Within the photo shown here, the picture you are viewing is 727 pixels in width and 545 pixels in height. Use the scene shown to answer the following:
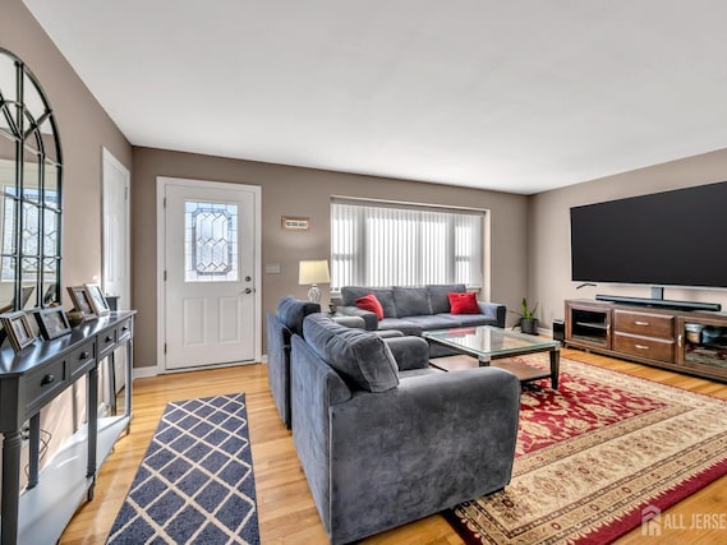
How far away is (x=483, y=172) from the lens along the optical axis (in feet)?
15.0

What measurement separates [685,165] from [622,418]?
3.21 metres

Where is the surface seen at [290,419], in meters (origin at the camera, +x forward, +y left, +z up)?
(2.41, 0.51, -1.03)

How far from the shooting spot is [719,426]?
2.38 metres

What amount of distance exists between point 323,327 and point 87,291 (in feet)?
4.93

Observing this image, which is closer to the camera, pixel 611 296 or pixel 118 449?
pixel 118 449

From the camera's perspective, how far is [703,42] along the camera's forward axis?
74.2 inches

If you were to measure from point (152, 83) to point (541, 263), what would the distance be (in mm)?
5629

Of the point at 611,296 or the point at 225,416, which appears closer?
the point at 225,416

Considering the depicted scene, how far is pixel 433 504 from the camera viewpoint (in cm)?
150

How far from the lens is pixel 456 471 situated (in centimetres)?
152

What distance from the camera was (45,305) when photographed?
178cm

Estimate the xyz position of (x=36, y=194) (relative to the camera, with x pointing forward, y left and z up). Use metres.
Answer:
(1.75, 1.65, 0.40)

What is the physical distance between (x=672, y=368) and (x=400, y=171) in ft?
12.4

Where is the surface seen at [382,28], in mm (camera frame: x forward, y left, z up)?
(1822, -104, 1303)

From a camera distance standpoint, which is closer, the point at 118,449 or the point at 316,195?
the point at 118,449

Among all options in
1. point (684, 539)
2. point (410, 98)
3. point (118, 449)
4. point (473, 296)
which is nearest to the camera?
point (684, 539)

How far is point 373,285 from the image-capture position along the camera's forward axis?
4.89 m

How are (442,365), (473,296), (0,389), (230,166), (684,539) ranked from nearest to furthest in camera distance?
(0,389) < (684,539) < (442,365) < (230,166) < (473,296)

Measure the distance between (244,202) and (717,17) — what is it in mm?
3927

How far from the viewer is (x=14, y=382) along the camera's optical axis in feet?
3.46

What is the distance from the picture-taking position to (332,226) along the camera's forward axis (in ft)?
15.1

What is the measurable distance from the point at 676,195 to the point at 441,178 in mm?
2630
